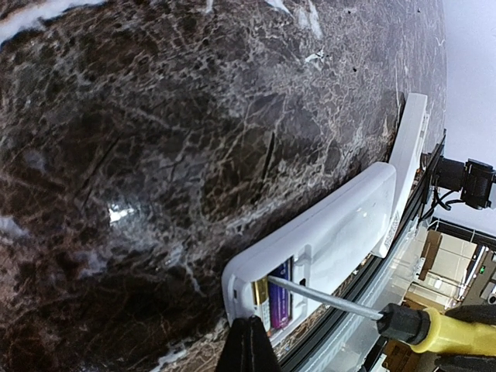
Q1. To avoid crossing, the arm entering from the image's left edge should take which object, the yellow-handled screwdriver at (429, 331) or the purple battery at (280, 301)?
A1. the purple battery

Q2. Does dragging the yellow-handled screwdriver at (429, 331) leftward take it away from the middle of the image?
A2. no

